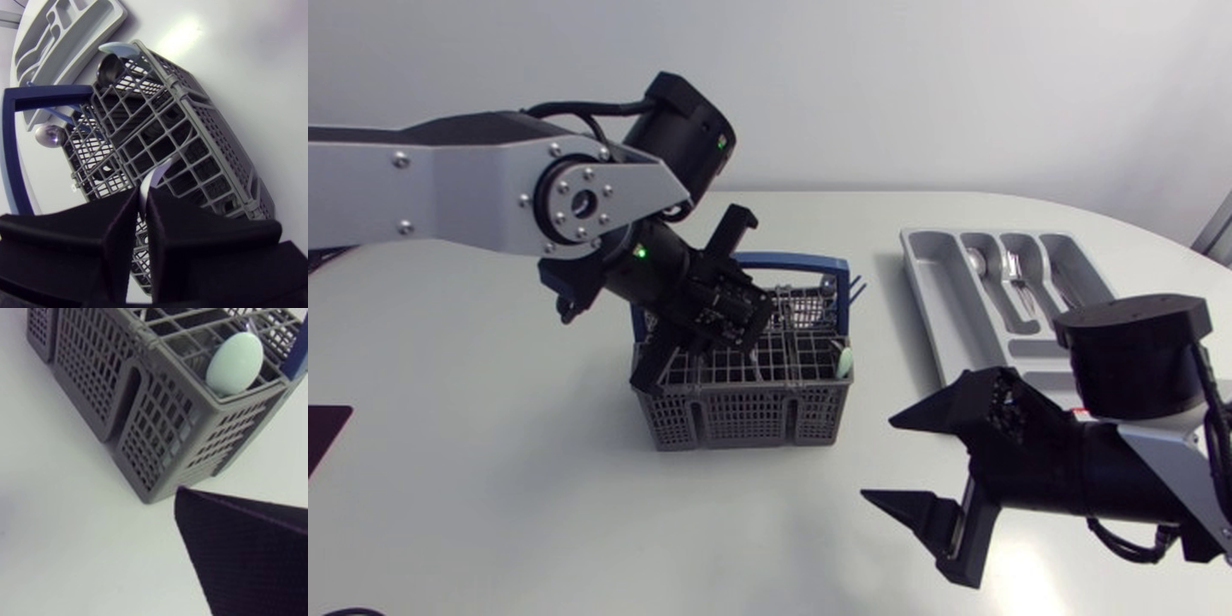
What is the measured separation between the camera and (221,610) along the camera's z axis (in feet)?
0.277

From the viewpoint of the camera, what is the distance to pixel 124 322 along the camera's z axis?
0.586 feet

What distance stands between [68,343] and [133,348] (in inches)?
3.27

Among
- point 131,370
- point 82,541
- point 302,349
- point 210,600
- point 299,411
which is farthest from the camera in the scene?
point 299,411

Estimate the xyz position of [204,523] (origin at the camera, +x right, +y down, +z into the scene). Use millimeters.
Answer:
(14, 17, 93)

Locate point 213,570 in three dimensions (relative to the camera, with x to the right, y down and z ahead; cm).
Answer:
(1.7, 2.9, 8.8)

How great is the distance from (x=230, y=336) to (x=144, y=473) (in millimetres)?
108

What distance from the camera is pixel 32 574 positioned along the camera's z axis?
0.204m

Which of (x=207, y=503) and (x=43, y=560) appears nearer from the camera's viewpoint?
(x=207, y=503)

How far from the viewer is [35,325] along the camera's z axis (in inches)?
11.25

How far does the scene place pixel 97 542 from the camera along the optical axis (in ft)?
0.752

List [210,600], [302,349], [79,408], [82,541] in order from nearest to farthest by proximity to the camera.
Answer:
[210,600] < [302,349] < [82,541] < [79,408]

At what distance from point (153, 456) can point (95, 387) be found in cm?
7.0

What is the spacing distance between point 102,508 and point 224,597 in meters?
0.170

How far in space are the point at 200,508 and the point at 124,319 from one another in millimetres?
125

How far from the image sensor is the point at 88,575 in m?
0.215

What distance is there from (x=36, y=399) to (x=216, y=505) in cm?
23.0

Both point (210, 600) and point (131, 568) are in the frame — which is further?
point (131, 568)

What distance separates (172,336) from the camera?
0.574ft

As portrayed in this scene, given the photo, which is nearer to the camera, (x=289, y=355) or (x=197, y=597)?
(x=289, y=355)

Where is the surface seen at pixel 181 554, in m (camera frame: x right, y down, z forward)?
(0.022, 0.067, 0.244)

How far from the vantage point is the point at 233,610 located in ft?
0.259

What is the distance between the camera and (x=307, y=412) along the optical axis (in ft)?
1.241
